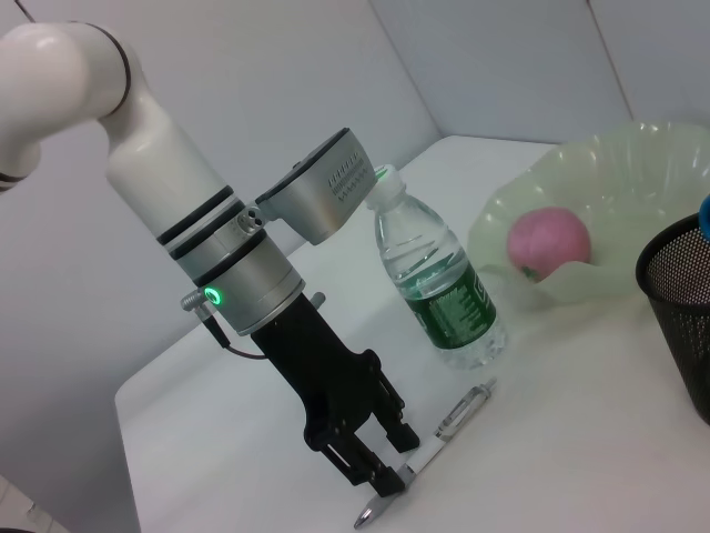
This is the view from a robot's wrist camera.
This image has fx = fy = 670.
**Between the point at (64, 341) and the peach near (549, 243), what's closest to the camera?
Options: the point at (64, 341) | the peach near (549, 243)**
the peach near (549, 243)

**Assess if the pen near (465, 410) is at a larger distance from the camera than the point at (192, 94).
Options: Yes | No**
No

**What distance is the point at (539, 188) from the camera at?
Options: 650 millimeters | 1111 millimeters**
650 millimeters

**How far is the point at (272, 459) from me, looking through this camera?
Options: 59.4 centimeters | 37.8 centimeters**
59.4 centimeters

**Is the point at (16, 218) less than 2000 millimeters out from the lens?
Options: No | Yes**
Yes

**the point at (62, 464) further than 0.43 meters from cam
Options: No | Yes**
Yes

